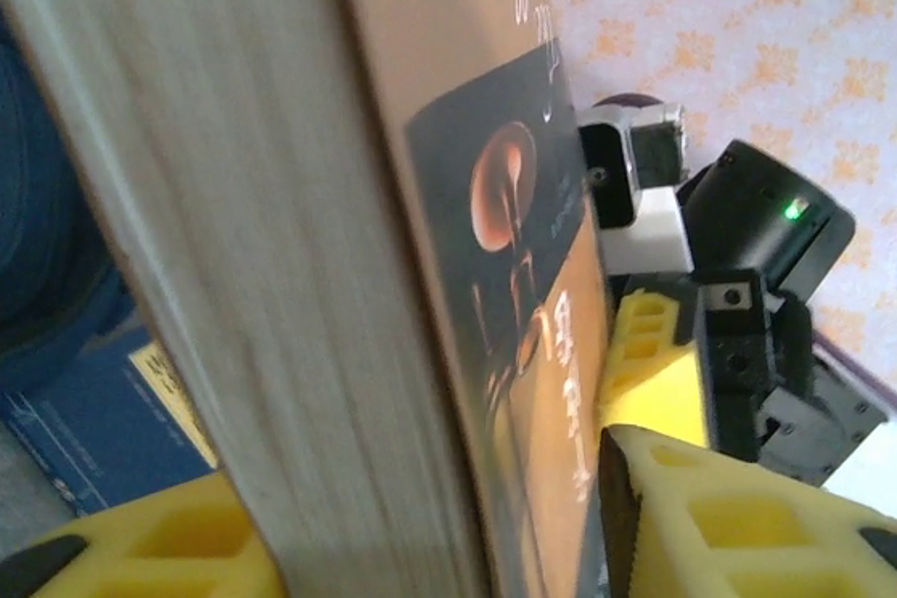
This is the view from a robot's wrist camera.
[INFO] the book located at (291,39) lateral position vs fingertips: left by 0.6 in
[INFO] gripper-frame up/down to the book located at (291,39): up by 2.5 in
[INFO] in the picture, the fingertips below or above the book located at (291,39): below
